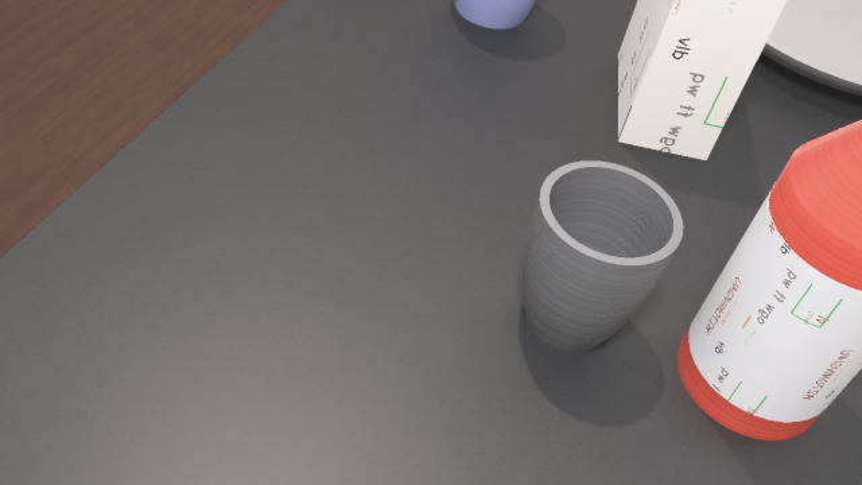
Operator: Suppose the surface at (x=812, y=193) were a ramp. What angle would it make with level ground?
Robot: ~59°.
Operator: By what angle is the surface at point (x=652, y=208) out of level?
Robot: ~89°.
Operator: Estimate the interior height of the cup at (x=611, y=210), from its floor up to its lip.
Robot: ~6 centimeters.
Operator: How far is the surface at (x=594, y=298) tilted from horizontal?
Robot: ~86°.
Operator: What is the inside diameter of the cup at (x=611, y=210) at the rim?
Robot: ~5 centimeters.
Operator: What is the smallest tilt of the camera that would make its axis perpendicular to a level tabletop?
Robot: ~44°.
